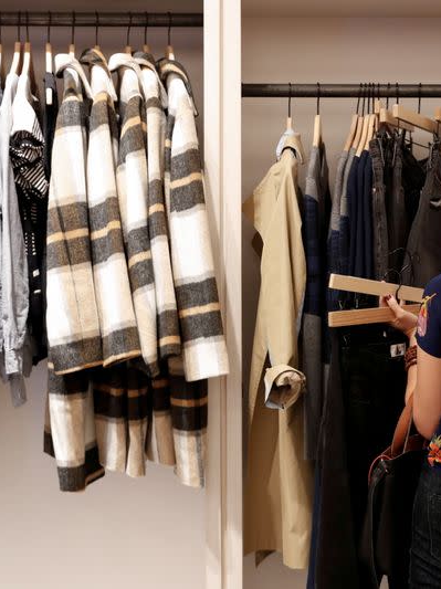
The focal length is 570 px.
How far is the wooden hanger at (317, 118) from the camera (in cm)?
156.3
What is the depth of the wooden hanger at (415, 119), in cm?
155.3
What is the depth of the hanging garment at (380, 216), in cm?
144.0
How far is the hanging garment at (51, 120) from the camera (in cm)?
142.1
